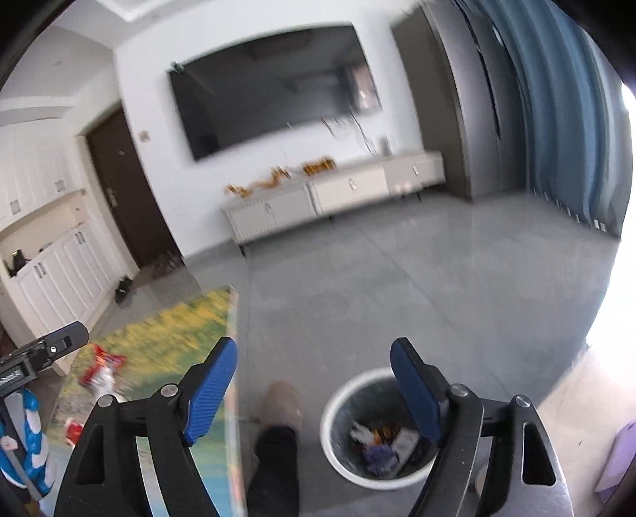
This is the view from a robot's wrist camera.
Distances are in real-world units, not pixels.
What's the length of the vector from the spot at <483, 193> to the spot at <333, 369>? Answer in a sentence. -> A string stretched from the spot at <483, 193> to the spot at <333, 369> would measure 1827 mm.
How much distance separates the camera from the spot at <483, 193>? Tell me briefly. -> The spot at <483, 193> sits 1573 mm from the camera.
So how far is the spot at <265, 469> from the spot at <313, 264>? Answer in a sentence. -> The segment joining the spot at <265, 469> and the spot at <313, 264> has a length of 1174 mm.
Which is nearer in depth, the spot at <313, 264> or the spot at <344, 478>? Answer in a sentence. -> Between the spot at <313, 264> and the spot at <344, 478>, the one that comes first in depth is the spot at <344, 478>.
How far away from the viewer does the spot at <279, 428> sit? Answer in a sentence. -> The distance between the lens and the spot at <279, 428> is 550 mm.
